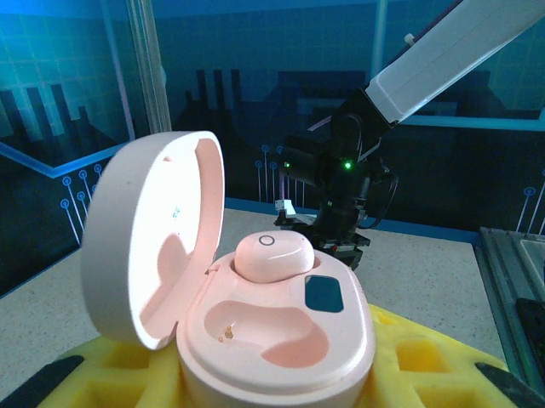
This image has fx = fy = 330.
Query: What distance separates the spot at pixel column 519, row 119 from the pink case at column 280, row 340? Measure in m.
Result: 0.666 m
Query: When you look at this picture and think about how far things are from the camera, which would you say is nearer, the pink case at column 280, row 340 or the spot at pixel column 327, row 264?
Result: The pink case at column 280, row 340
Query: Checking: how far is the spot at pixel column 335, row 36 from the spot at pixel column 327, row 264? Measure in m.
Result: 0.622 m
Query: Tell me how far it is between the spot at pixel column 404, row 352 and the spot at pixel column 287, row 327. Measure in m.
Result: 0.024 m
Query: depth from camera for the spot at pixel column 111, row 347
Measure in m.
Result: 0.065 m
Query: the spot at pixel column 335, row 36 vs the spot at pixel column 287, row 327, which is further away
Result: The spot at pixel column 335, row 36
Query: Distance of the spot at pixel column 380, row 284 from the lens? Measure in m.
Result: 0.514 m
